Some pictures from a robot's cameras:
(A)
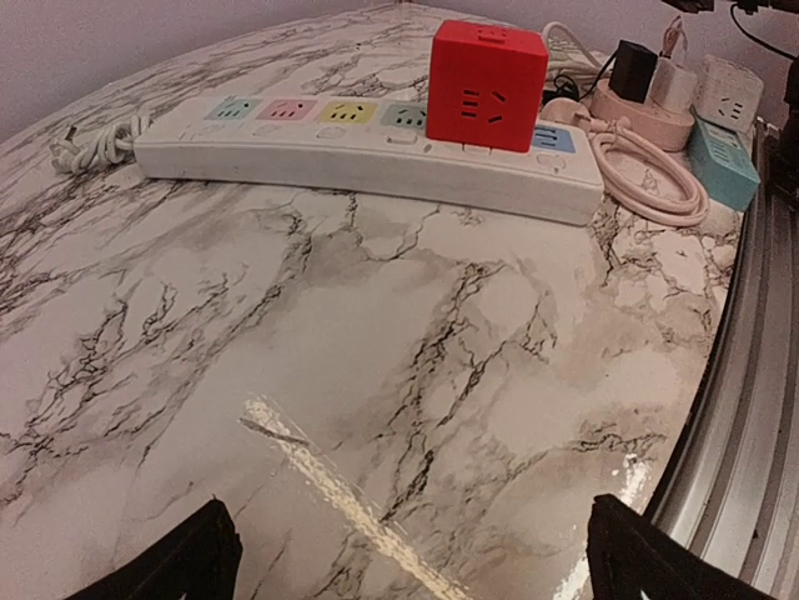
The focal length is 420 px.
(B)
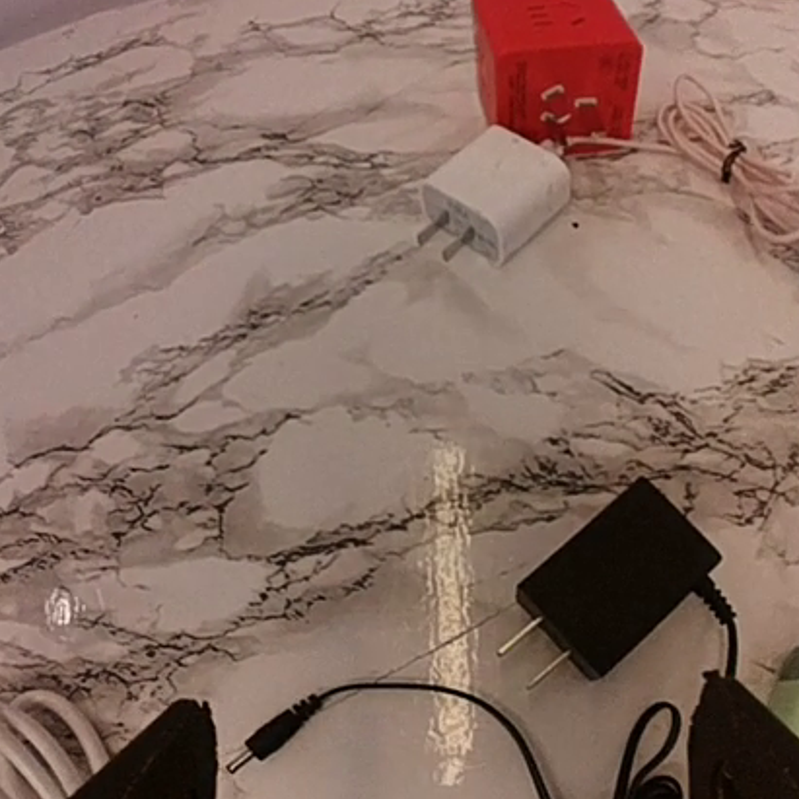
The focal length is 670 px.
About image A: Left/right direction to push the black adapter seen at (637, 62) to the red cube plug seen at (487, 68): left.
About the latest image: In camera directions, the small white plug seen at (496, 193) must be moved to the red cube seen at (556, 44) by 0.9 inches right, 2.4 inches up and 0.3 inches back.
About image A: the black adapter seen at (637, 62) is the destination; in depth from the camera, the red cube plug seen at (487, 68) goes farther
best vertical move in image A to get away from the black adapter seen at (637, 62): down
